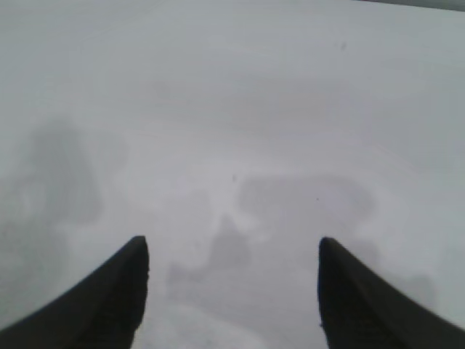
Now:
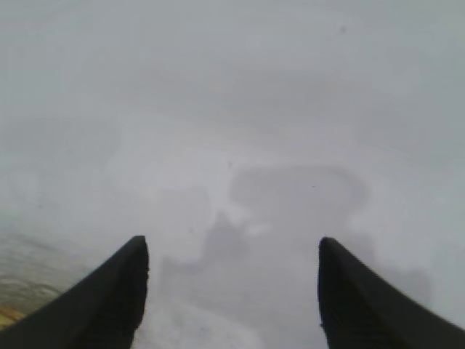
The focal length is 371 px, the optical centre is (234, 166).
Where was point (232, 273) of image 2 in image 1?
[235, 279]
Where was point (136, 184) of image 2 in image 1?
[140, 191]
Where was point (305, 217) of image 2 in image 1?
[308, 223]
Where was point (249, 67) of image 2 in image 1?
[251, 75]
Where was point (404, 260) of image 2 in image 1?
[408, 266]
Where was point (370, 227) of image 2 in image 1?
[374, 233]
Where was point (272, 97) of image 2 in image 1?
[274, 104]
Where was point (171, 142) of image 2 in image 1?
[175, 150]
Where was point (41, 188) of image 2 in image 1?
[46, 197]
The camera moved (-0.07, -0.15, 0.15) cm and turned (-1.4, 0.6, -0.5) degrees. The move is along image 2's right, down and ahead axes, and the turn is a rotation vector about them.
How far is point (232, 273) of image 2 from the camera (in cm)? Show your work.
Same point in image 1: (235, 279)
Lens distortion: small
Without the rotation = (235, 279) rotated by (1.4, -0.6, 0.5) degrees = (230, 269)
Shift in y = 269 - 273 = -4 px, too small to triangulate
Depth ~ 25.3 cm
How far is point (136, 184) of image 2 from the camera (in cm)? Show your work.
Same point in image 1: (140, 191)
Lens distortion: small
Without the rotation = (140, 191) rotated by (1.4, -0.6, 0.5) degrees = (136, 181)
Shift in y = 181 - 184 = -3 px, too small to triangulate
Depth ~ 27.9 cm
